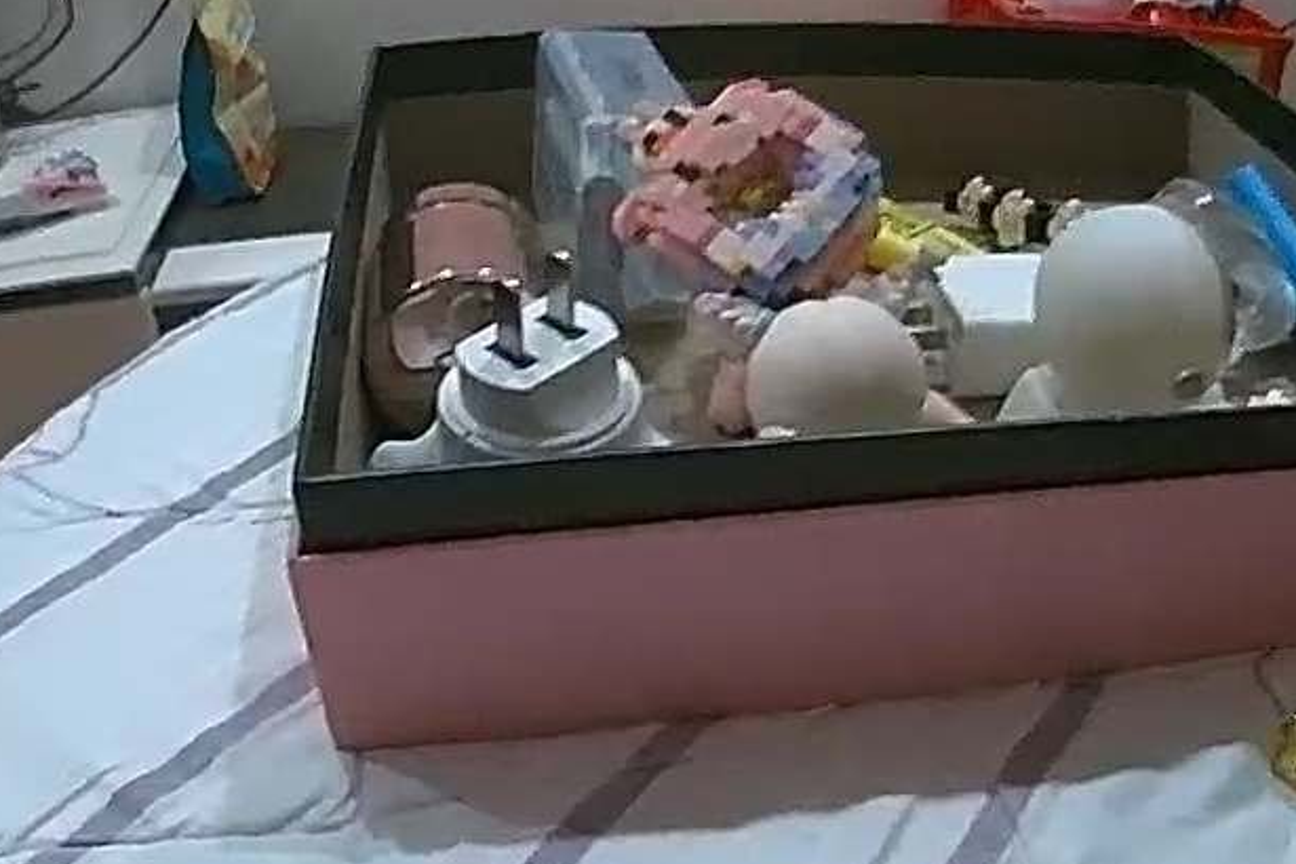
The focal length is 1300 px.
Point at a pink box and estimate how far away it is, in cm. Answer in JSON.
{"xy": [525, 597], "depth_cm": 21.7}
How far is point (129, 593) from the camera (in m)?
0.267
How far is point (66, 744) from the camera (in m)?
0.233
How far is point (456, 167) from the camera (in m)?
0.389
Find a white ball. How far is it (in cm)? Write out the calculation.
Location: (831, 359)
Endpoints: (749, 365), (921, 365)
Span in pixels = 921 - 749 = 172 px
Real span: about 3.7 cm
Distance from the camera = focal length * real span / span in pixels = 1300 * 3.7 / 172 = 28.0 cm
